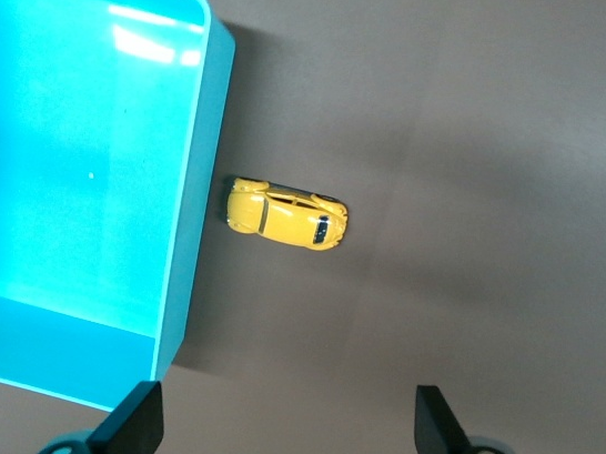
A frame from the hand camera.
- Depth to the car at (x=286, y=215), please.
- Estimated at 36.5 centimetres.
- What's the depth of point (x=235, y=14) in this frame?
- 35.6 centimetres or so.
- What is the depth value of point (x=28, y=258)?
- Approximately 43.5 centimetres.
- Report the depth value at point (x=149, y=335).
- It's about 44.5 centimetres away.
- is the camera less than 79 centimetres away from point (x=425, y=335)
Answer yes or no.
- Yes.
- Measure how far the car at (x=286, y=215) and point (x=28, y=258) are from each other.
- My estimate is 27.4 centimetres.
